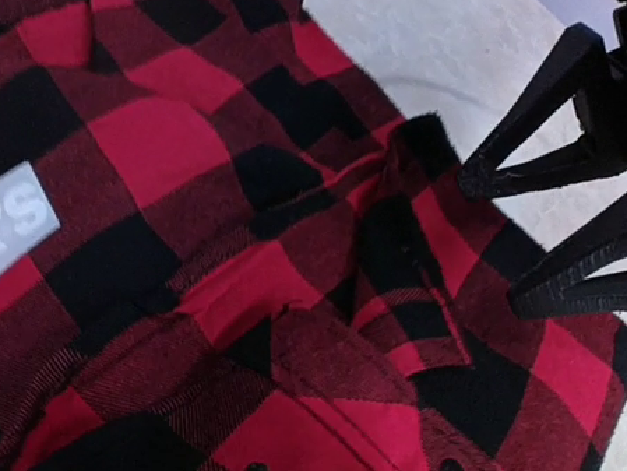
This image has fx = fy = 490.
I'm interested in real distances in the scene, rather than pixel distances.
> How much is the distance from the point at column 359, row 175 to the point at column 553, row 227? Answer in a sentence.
The real-world distance between the point at column 359, row 175 and the point at column 553, row 227 is approximately 6.2 inches.
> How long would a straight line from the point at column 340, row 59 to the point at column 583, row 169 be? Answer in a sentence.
Measured point to point, the point at column 340, row 59 and the point at column 583, row 169 are 5.5 inches apart.
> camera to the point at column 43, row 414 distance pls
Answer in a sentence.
Measured from the camera, the point at column 43, row 414 is 4.6 inches away.
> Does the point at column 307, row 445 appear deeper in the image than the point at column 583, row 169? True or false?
False.
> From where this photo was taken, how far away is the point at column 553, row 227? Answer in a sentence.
Measured from the camera, the point at column 553, row 227 is 11.0 inches away.
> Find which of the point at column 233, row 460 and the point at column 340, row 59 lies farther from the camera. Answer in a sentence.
For the point at column 233, row 460 versus the point at column 340, row 59, the deeper object is the point at column 340, row 59.
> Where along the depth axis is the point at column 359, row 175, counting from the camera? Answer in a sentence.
Seen from the camera, the point at column 359, row 175 lies at a depth of 7.5 inches.
